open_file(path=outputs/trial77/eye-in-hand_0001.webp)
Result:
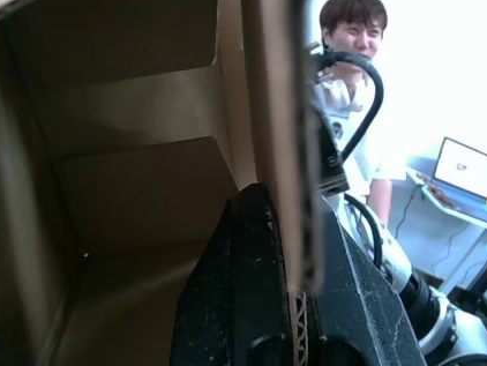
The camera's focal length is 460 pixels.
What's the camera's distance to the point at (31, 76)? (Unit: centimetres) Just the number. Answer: 14.1
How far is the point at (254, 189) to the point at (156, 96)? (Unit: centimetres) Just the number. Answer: 9.4
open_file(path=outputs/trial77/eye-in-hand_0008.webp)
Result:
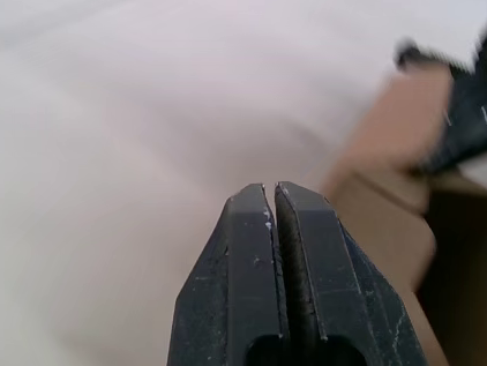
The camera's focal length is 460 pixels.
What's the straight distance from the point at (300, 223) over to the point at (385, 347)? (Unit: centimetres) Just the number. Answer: 2.3
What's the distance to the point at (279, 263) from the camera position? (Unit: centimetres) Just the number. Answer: 6.9
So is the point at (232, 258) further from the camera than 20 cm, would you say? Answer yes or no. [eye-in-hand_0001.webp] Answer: No
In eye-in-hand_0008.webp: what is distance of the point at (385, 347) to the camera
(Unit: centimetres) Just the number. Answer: 5.9
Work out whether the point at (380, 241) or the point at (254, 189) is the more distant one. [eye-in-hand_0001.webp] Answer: point at (380, 241)
